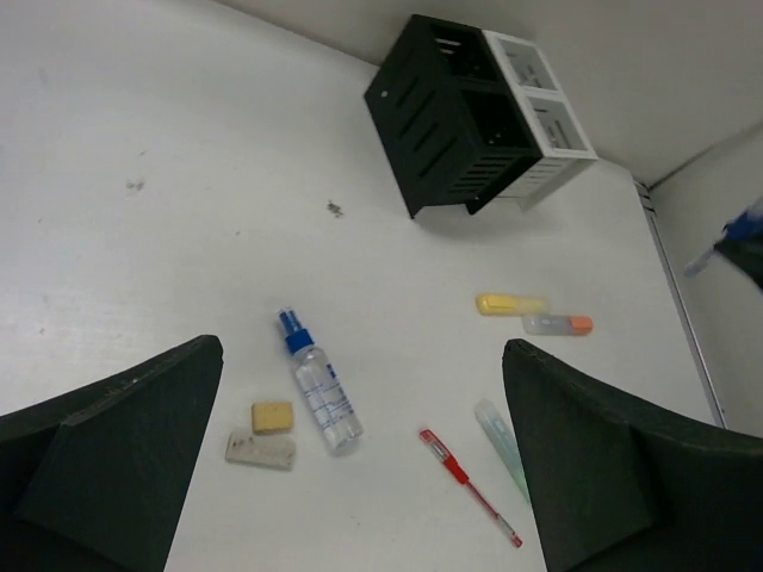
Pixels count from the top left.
### How far is the grey eraser at column 262, row 449 from the tan eraser at column 271, row 416 in centimetres? Digits only.
2.7

### Which one is closer to the lens, the yellow highlighter at column 510, row 305 or the grey eraser at column 262, row 449, in this image?
grey eraser

### Can I get the width of the tan eraser at column 271, row 416 in centimetres? Digits only.
3.4

